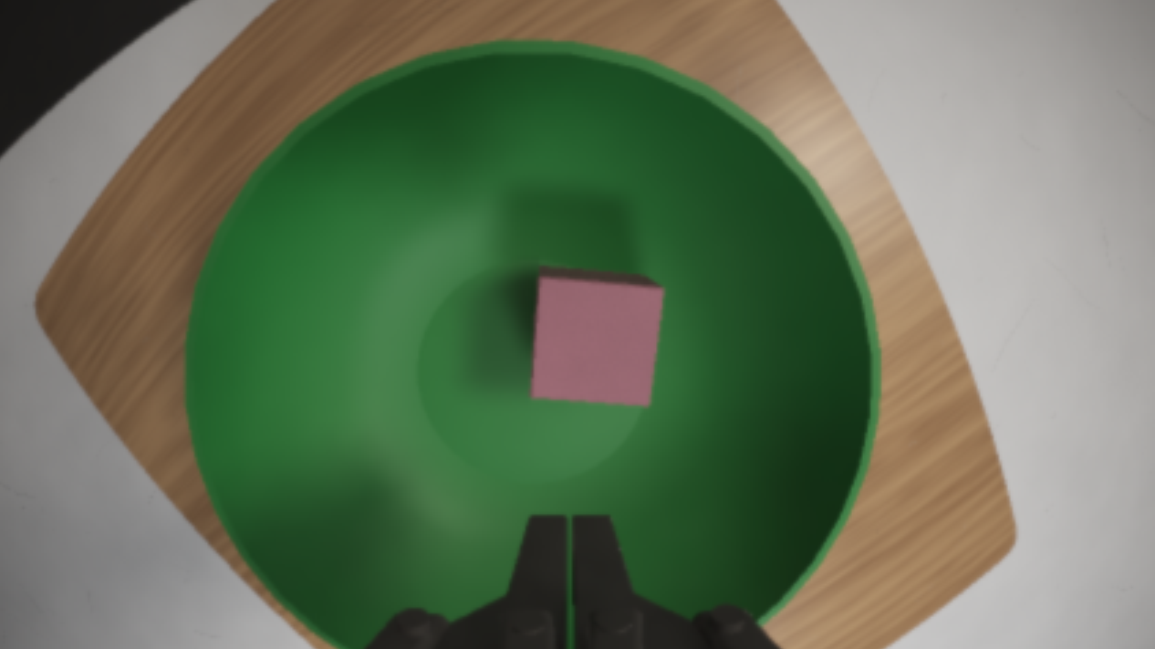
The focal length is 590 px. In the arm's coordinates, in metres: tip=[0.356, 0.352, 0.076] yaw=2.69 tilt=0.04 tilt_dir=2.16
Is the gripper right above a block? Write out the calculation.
Block: at (595, 335)
Where the gripper would land: (559, 414)
Gap right in the image: about 0.008 m
Gap up in the image: about 0.033 m
Image right, in the arm's axes = (cos(yaw), sin(yaw)) = (cos(2.69), sin(2.69)) = (-0.900, 0.436)
Image up, in the arm's axes = (-sin(yaw), cos(yaw)) = (-0.436, -0.900)
Move = gap right * image right + gap up * image up = 0.008 * (-0.900, 0.436) + 0.033 * (-0.436, -0.900) = (-0.022, -0.026) m
Goal = tip + move = (0.356, 0.352) + (-0.022, -0.026) = (0.334, 0.326) m
Length of the move = sqrt((-0.022)^2 + (-0.026)^2) = 0.034 m
Lined up (within 0.02 m)? 0.034 >= 0.02, so no
